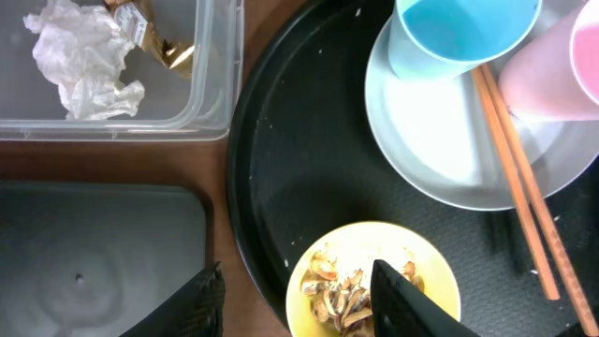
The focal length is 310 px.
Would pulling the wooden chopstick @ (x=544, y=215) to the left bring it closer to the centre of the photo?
Yes

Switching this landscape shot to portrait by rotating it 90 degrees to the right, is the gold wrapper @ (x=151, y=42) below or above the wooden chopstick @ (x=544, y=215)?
Above

